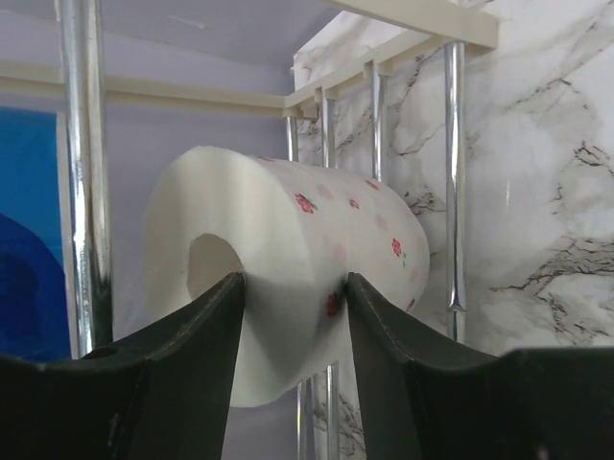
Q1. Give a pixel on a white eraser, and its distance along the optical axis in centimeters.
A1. not in frame

Q2. Pixel (x=299, y=156) and the shelf at (x=457, y=173): which one is nearer to the camera?
A2. shelf at (x=457, y=173)

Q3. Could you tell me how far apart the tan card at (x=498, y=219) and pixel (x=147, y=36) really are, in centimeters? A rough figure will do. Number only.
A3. not visible

